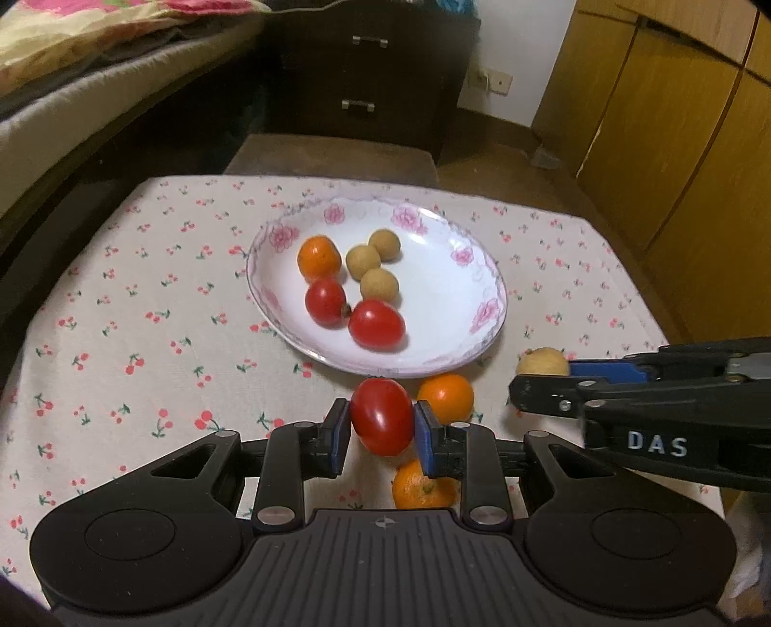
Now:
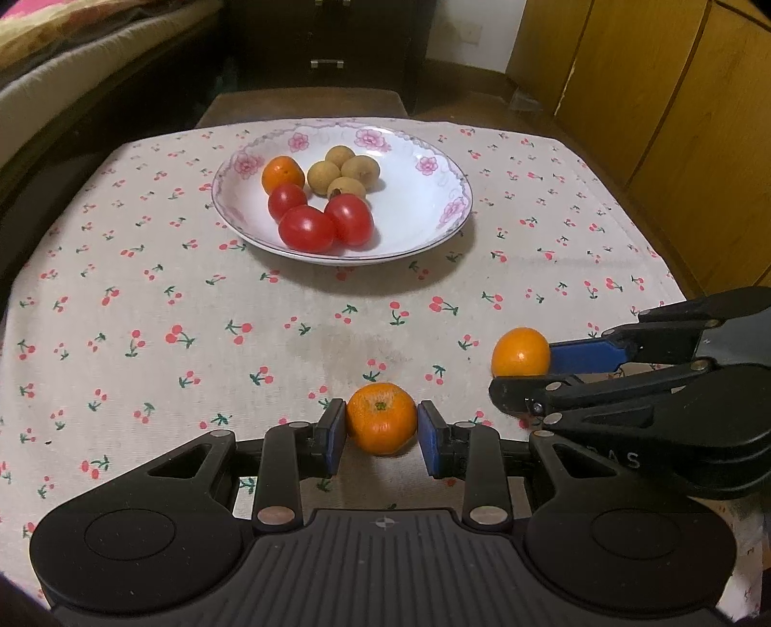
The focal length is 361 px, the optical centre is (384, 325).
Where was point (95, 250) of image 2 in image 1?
[118, 305]
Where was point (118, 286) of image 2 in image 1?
[142, 355]
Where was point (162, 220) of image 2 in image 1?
[189, 283]
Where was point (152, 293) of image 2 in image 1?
[179, 370]
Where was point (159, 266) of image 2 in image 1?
[187, 340]
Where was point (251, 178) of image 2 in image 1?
[285, 252]
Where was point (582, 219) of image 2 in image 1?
[604, 314]
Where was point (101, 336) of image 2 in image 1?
[126, 409]
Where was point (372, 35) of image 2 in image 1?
[406, 80]
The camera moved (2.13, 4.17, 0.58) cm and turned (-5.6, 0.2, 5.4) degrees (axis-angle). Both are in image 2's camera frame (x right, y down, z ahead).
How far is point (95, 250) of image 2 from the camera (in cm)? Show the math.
Same point in image 1: (118, 305)
Lens distortion: too large to triangulate
Estimated depth ≈ 20.9 cm
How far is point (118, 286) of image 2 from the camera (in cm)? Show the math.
Same point in image 1: (142, 355)
Lens distortion: too large to triangulate
Estimated depth ≈ 19.5 cm
